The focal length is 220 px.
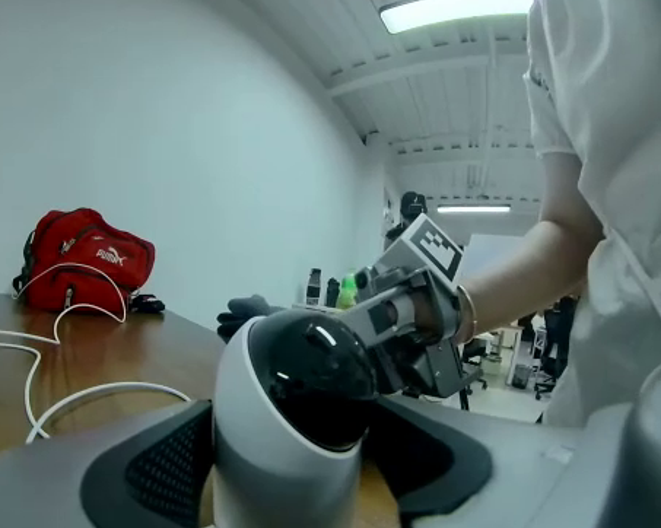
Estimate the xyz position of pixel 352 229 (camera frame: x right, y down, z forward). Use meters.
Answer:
(0.243, -0.378, 2.472)

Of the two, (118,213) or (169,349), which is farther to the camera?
(118,213)

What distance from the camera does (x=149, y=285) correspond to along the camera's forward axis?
2.271ft

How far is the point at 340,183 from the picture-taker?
222.0 centimetres

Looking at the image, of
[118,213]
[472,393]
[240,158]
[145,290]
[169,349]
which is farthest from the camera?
[472,393]

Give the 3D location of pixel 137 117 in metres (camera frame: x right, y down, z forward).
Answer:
(-0.731, -0.638, 0.614)

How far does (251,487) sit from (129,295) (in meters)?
0.666

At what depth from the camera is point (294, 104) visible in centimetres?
154.3

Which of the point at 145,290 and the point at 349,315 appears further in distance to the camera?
the point at 145,290

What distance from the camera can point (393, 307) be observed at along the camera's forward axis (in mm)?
166

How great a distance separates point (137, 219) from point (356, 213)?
2226mm

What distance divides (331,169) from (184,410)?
2.202 meters

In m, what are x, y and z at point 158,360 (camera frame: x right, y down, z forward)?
(-0.233, 0.130, 0.225)

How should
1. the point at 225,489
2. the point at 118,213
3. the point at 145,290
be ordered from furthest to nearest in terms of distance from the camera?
the point at 145,290
the point at 118,213
the point at 225,489

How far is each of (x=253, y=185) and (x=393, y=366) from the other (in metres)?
1.253

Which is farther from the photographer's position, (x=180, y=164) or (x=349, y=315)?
(x=180, y=164)

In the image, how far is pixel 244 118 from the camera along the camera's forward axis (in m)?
1.127

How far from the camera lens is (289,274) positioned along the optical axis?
151.3 centimetres

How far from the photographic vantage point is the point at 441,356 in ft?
0.562

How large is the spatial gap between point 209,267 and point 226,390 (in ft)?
3.349

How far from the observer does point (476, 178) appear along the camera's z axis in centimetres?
351.9

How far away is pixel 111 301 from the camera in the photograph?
1.218 ft

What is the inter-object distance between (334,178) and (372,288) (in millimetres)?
2064
